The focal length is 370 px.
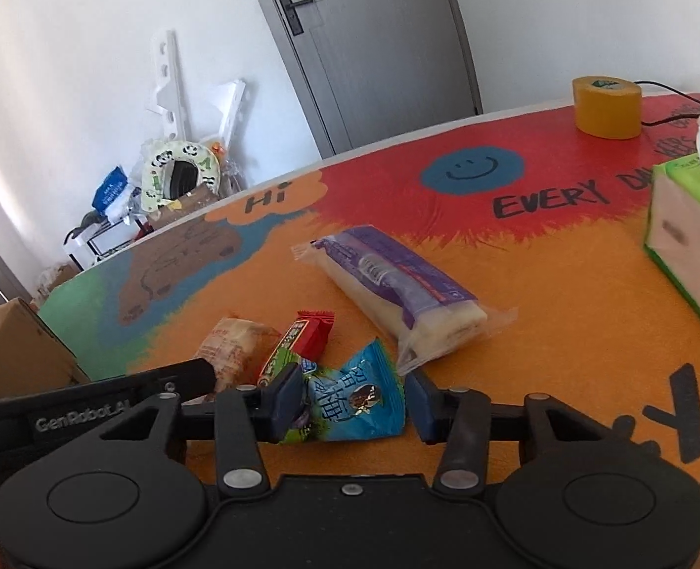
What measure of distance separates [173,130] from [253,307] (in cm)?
167.4

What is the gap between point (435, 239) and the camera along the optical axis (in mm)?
249

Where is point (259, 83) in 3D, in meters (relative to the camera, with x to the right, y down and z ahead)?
(-0.429, -0.951, 1.536)

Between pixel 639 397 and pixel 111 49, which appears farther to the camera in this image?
pixel 111 49

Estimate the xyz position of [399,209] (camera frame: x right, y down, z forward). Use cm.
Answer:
(4.0, -6.0, 29.2)

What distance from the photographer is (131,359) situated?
0.862ft

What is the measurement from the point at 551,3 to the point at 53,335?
49.51 inches

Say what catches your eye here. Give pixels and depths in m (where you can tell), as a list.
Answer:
- green tissue box (692,240)
- long purple-labelled roll (400,289): 0.170 m
- cardboard box (0,349)
- yellow tape roll (606,107): 0.265 m
- red bar (299,346)
- blue-green packet (352,400): 0.150 m

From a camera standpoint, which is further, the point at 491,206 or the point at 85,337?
the point at 85,337

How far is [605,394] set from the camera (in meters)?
0.130

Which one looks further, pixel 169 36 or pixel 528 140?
pixel 169 36

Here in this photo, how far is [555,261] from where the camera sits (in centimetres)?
19.7

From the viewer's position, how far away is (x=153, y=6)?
1.194 meters

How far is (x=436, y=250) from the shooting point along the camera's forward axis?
241mm

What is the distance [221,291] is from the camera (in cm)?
28.8

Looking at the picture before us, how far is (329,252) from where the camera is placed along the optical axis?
223mm

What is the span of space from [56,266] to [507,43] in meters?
2.935

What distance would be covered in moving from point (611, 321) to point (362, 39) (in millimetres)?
1732
